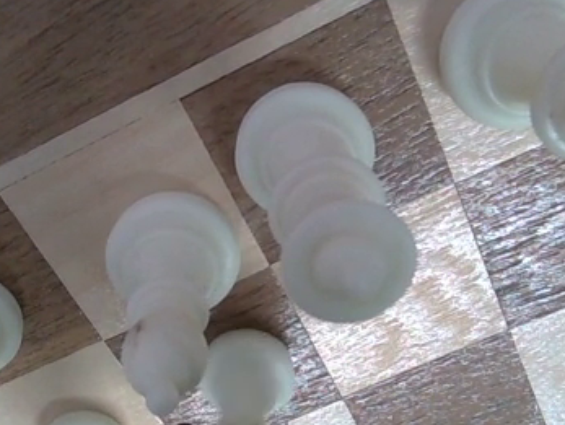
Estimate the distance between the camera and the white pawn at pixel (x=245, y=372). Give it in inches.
3.9 in
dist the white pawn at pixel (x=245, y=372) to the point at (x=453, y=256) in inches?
1.5 in
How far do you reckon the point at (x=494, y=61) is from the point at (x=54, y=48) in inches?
2.2 in
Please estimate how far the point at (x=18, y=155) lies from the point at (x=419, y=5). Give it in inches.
2.3 in
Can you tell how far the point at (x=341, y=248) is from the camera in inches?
2.2 in
